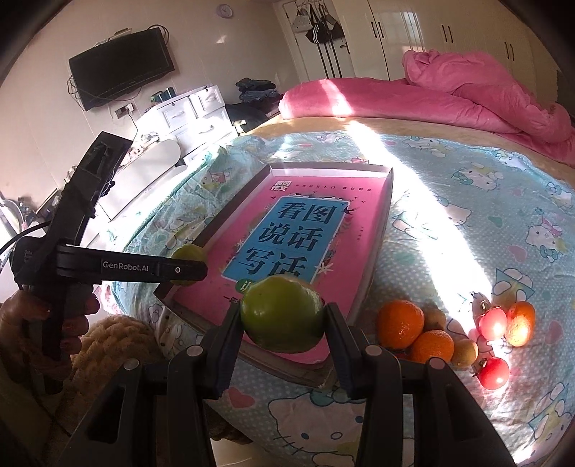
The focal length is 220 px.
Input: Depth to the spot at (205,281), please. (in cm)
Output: 27 cm
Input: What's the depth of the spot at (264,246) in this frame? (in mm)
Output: 281 mm
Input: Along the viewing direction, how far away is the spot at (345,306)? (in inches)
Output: 8 in
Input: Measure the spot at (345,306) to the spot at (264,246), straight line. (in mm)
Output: 131 mm
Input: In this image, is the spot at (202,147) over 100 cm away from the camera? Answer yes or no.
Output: yes
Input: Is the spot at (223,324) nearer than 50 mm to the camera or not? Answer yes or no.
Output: no
